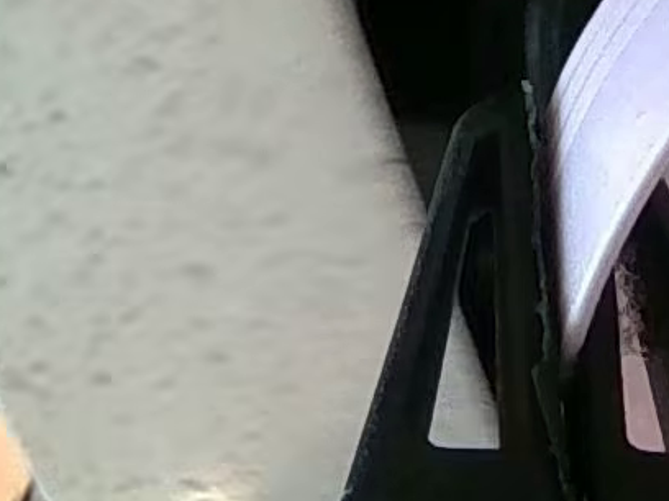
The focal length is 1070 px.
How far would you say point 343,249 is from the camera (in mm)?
224

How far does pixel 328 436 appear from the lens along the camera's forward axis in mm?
240

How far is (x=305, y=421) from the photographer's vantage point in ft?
0.785

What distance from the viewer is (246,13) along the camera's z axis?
0.693ft

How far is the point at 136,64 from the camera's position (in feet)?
0.711

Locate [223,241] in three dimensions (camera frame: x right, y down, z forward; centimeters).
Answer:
(-2.3, -0.2, 22.8)

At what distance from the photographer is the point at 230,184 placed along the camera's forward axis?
223mm

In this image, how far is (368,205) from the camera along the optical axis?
221 mm

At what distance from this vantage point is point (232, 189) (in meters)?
0.223

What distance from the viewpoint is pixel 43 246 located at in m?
0.232
